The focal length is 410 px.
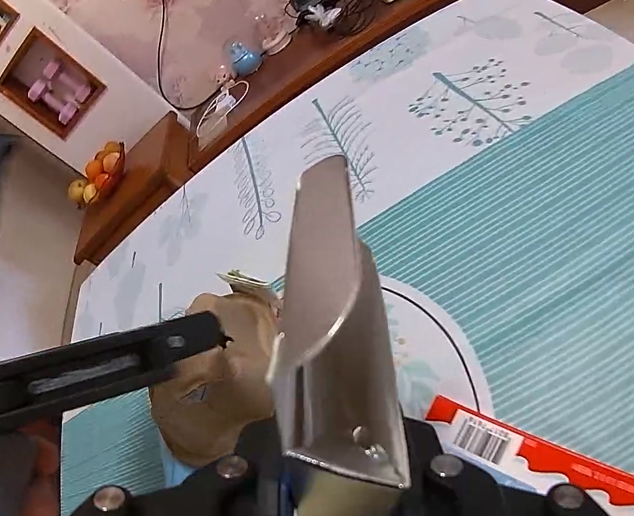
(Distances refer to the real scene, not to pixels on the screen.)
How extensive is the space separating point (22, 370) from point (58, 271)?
2.637m

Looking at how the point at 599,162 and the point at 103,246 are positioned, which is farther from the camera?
the point at 103,246

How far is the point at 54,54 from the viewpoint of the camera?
109.8cm

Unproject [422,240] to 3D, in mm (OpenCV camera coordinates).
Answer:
(55, -10, 209)

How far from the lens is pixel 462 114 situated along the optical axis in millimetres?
238

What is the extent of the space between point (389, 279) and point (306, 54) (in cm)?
117.6

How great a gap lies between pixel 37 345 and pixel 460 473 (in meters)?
2.412

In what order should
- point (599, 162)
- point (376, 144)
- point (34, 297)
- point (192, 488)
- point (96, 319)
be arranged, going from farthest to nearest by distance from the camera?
point (34, 297), point (96, 319), point (376, 144), point (599, 162), point (192, 488)

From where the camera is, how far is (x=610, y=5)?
1005 mm

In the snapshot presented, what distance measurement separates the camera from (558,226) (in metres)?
0.166

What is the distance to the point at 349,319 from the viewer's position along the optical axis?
0.086 metres

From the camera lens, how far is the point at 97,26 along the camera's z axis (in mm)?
1133

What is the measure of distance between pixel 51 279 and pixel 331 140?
8.194ft

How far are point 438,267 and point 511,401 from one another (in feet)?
0.250

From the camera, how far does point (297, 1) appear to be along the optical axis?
115.5 cm

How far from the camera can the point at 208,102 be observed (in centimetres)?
142.4

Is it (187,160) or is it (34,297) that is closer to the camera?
(187,160)

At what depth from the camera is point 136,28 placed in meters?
1.187

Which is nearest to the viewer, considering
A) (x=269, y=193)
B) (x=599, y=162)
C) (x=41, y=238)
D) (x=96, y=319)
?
(x=599, y=162)

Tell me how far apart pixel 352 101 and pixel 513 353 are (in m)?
0.240

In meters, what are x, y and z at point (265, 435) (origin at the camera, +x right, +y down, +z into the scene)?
(-0.013, 0.043, 0.093)

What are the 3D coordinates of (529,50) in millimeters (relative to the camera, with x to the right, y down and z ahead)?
(146, -149, 232)

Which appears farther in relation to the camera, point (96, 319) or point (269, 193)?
point (96, 319)
